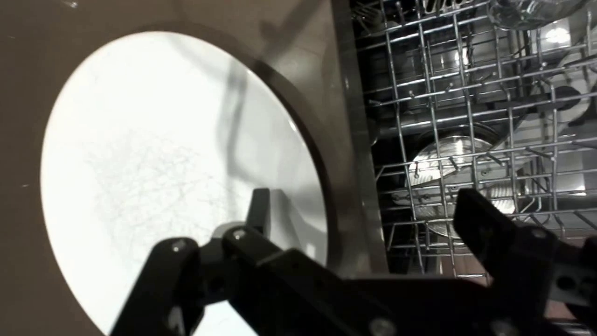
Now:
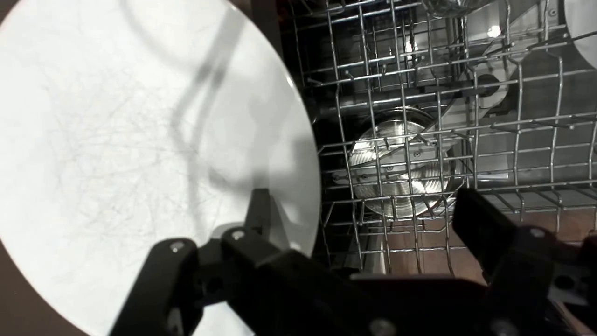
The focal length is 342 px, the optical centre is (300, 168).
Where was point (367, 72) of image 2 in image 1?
[429, 89]
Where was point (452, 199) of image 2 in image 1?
[529, 220]
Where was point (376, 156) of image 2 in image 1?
[439, 175]
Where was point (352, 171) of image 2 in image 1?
[414, 191]
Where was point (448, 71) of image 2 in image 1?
[519, 85]
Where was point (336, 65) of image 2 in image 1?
[395, 84]
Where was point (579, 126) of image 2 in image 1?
out of view
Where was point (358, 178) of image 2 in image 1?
[420, 198]
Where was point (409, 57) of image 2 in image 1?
[475, 72]
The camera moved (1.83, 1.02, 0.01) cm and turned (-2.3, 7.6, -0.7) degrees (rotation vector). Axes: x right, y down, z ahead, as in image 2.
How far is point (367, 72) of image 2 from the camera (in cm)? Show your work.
Match in image 1: (429, 89)
Lens distortion: small
Without the rotation = (429, 89) rotated by (2.3, -7.6, 0.7) degrees = (381, 79)
Shift in x = 381 − 367 = 14 px
Pixels from centre = 381 − 300 = 81 px
Depth = (focal length × move right − pixels from centre × move ahead) ÷ shift = (342 × 1.83 − 81 × 0.01) ÷ 14 = (625.86 − 0.81) ÷ 14 = 625.05 ÷ 14 = 44.6 cm
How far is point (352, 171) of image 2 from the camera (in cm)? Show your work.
Match in image 1: (414, 191)
Lens distortion: small
Without the rotation = (414, 191) rotated by (2.3, -7.6, 0.7) degrees = (365, 178)
Shift in x = 365 − 352 = 13 px
Pixels from centre = 365 − 300 = 65 px
Depth = (focal length × move right − pixels from centre × move ahead) ÷ shift = (342 × 1.83 − 65 × 0.01) ÷ 13 = (625.86 − 0.65) ÷ 13 = 625.21 ÷ 13 = 48.1 cm
